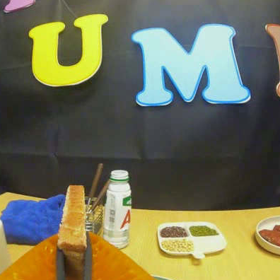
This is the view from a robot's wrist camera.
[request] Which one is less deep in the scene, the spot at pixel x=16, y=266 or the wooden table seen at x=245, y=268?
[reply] the spot at pixel x=16, y=266
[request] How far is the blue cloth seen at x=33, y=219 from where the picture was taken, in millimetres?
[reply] ~481 millimetres
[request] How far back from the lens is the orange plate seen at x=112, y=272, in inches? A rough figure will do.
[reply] ~4 inches
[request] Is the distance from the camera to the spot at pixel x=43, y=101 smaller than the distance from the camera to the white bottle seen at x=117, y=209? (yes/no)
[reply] no
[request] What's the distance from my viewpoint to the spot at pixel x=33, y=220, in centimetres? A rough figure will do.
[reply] ~48 centimetres
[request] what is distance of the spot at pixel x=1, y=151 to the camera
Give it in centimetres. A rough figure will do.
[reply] ~83 centimetres
